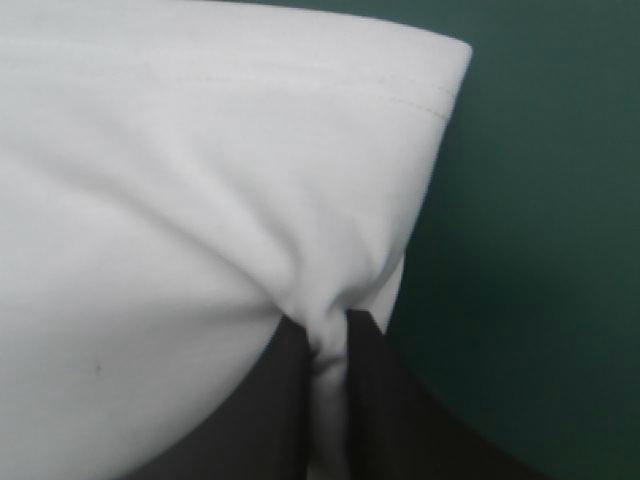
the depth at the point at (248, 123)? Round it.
about 14 centimetres
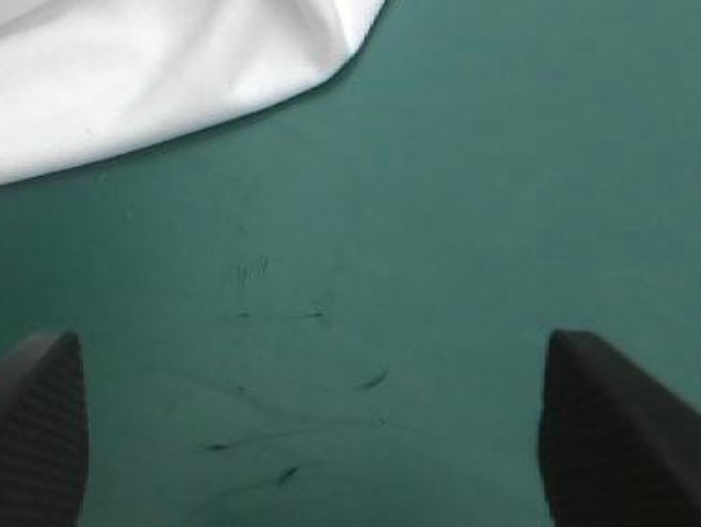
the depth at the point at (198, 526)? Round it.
about 24 centimetres
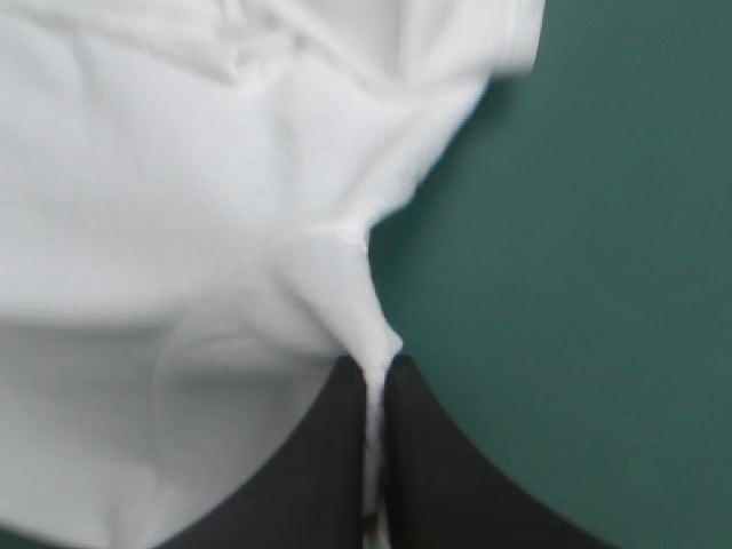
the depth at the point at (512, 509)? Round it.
about 7 centimetres
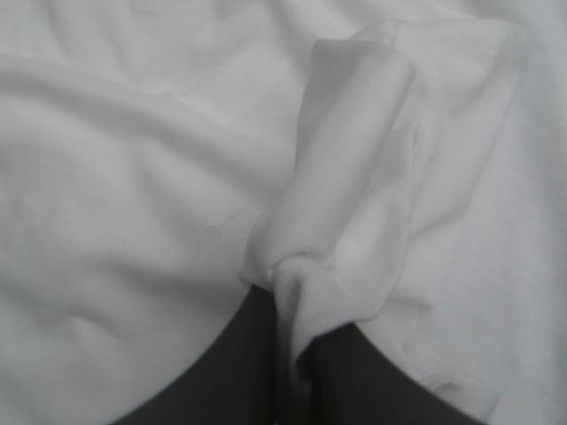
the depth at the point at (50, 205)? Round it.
about 21 centimetres
